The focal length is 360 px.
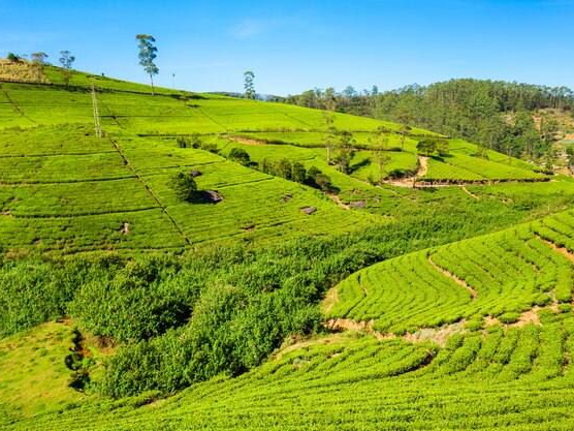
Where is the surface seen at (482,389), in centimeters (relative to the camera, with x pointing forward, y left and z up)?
(1861, -1027, -910)

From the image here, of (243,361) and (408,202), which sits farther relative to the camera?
(408,202)

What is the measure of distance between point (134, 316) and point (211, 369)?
1232 centimetres

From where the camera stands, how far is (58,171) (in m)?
67.7

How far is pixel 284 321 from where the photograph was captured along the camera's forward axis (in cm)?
3429

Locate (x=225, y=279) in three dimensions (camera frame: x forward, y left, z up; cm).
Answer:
(4392, 748, -783)

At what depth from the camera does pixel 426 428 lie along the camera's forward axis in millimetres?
16508

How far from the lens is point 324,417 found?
18.3 meters

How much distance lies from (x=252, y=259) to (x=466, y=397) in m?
36.9

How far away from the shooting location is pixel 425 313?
31.3 metres

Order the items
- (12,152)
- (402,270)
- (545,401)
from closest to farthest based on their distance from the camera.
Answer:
(545,401), (402,270), (12,152)

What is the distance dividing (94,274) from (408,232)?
47.9 meters

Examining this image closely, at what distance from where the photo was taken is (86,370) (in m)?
34.5

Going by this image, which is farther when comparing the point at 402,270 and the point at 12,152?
the point at 12,152

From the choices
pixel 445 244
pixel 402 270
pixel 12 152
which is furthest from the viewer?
pixel 12 152

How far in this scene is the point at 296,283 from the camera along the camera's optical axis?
42.9 m

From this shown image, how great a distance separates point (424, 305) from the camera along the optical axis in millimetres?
33892

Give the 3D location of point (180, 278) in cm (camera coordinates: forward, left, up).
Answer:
(4581, 1356, -802)

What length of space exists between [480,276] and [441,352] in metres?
16.6

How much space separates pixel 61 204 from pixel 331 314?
49.1 m

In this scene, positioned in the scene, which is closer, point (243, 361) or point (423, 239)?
point (243, 361)

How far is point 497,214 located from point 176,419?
68.2m

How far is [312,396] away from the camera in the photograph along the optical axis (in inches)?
840
